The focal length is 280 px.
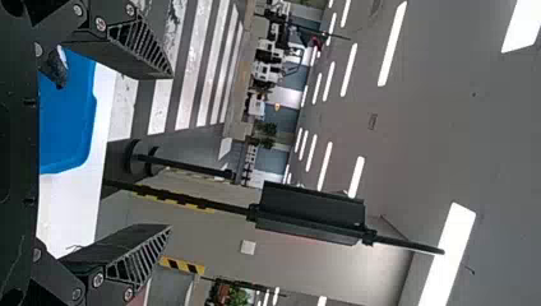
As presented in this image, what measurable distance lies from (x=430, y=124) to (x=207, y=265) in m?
2.66

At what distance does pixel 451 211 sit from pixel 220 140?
5.23m

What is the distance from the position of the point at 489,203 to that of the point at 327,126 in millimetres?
5924

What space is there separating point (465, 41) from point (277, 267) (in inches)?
110.85

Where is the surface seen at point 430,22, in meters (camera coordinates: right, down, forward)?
(1.992, -1.622, 3.410)

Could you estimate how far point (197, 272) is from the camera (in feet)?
8.64

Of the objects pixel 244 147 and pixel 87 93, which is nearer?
pixel 87 93

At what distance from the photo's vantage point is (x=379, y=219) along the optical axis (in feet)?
10.71

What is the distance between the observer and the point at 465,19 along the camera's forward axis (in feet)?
8.92

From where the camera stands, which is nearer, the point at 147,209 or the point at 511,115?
the point at 511,115

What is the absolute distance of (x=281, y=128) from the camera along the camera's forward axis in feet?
36.73

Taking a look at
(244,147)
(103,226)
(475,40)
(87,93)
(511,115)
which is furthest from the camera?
(244,147)

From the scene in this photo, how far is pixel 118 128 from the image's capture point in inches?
82.89

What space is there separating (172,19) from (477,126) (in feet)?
8.97

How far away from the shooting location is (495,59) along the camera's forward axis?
2.17 meters

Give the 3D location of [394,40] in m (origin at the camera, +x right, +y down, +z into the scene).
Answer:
(1.953, -1.766, 4.319)

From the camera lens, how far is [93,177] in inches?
24.86

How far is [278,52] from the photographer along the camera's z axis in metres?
9.57

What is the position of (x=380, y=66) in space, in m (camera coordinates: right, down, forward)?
(1.897, -1.471, 4.741)

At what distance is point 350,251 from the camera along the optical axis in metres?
2.60

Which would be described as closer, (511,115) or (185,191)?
(511,115)

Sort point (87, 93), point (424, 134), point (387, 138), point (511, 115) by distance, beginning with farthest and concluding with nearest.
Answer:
1. point (387, 138)
2. point (424, 134)
3. point (511, 115)
4. point (87, 93)

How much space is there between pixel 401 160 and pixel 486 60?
4.446 feet
